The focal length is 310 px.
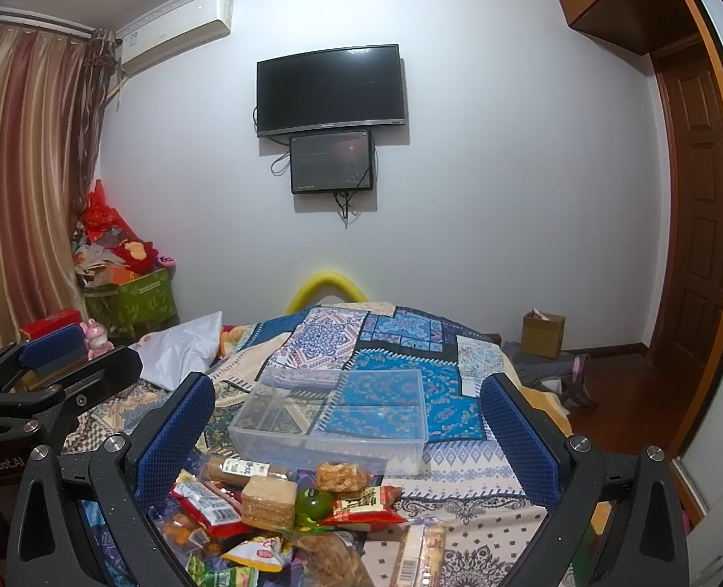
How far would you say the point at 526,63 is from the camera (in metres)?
1.168

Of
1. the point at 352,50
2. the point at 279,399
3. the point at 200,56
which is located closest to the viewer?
the point at 279,399

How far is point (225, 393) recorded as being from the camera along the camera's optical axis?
0.559 m

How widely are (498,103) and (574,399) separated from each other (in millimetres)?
1483

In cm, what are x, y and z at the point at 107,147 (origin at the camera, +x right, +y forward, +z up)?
(-179.1, 150.7, 103.6)

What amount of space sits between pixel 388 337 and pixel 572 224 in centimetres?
135.4

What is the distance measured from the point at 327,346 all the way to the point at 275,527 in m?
0.476

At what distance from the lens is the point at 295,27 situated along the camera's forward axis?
1244 mm

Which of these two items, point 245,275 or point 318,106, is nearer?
point 318,106

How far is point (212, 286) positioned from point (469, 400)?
5.323ft

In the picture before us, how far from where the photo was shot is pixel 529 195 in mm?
1387

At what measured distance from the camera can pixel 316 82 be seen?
4.151 ft

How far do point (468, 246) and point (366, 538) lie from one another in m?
1.435

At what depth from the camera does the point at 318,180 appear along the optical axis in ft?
4.621

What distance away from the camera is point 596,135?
4.007 ft

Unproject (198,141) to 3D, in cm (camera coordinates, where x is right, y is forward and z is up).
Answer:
(-92.3, 147.4, 87.1)

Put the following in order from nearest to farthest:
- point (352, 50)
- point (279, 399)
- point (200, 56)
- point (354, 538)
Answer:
point (354, 538), point (279, 399), point (352, 50), point (200, 56)

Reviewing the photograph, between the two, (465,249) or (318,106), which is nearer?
(318,106)

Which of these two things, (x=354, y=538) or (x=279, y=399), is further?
(x=279, y=399)

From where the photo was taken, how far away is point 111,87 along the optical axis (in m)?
1.354

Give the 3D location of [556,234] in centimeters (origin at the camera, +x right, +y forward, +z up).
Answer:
(104.1, 142.4, 30.5)

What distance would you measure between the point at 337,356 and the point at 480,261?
43.65 inches

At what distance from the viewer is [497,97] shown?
1.257 metres
